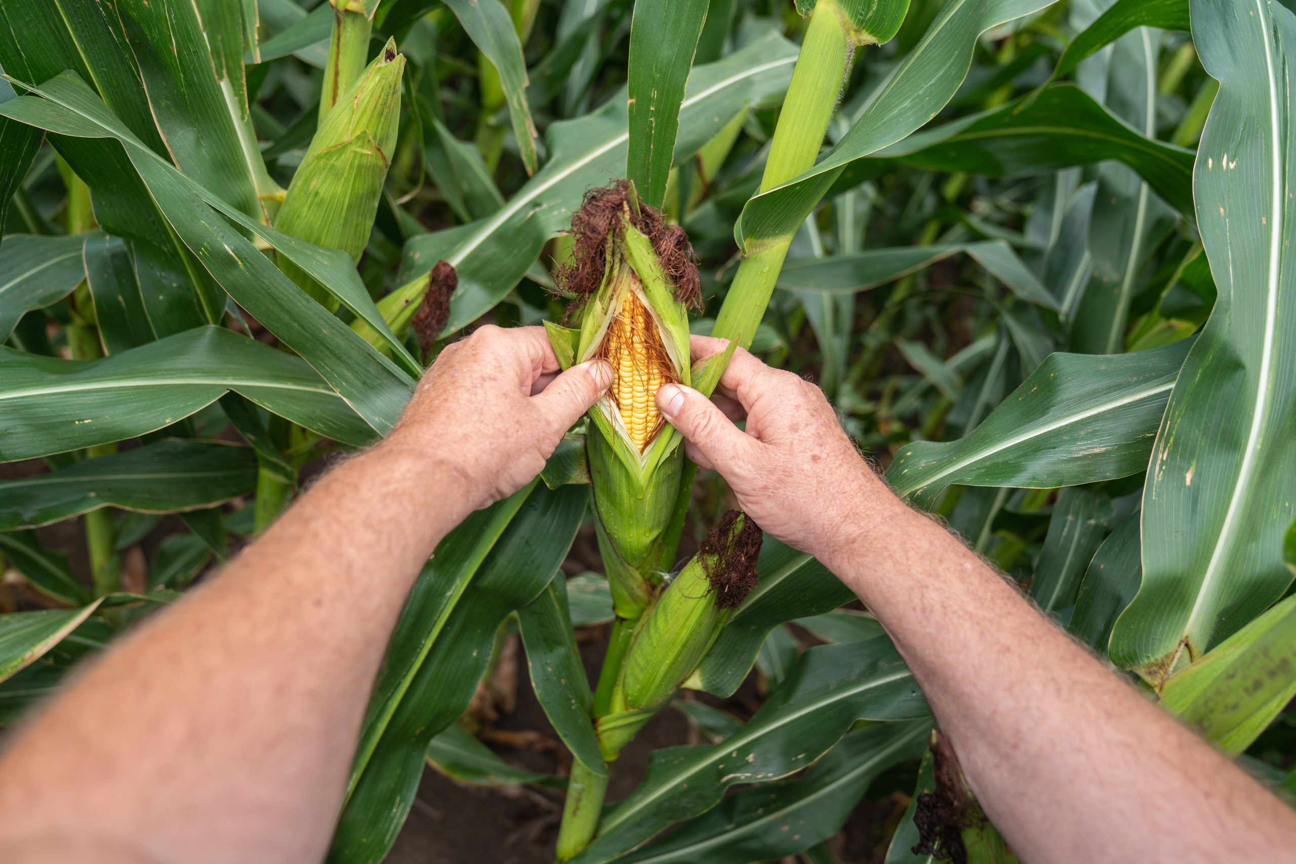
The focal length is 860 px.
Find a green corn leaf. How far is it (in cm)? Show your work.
Position in the image: (582, 171)
Edge pixels: (403, 280), (788, 43)
Span in pixels = √((788 − 403)² + (280 − 43)²) = 452 px
Actual span ≈ 31.4 cm
Depth = focal length × actual span ÷ span in pixels = 860 × 31.4 ÷ 452 = 59.7 cm
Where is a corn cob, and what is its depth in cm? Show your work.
Position in the image: (640, 356)
Edge pixels: (625, 185), (637, 617)
Span in pixels = √((637 − 625)² + (617 − 185)²) = 432 px
Actual span ≈ 22.5 cm
Depth = focal length × actual span ÷ span in pixels = 860 × 22.5 ÷ 432 = 44.8 cm
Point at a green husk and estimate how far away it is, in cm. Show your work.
Position in the image: (608, 443)
Edge pixels: (628, 214), (635, 618)
Span in pixels = √((635 − 628)² + (618 − 214)²) = 404 px
Actual span ≈ 21.2 cm
Depth = focal length × actual span ÷ span in pixels = 860 × 21.2 ÷ 404 = 45.1 cm
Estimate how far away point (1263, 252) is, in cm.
46.2
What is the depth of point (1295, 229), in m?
0.47
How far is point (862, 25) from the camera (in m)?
0.43
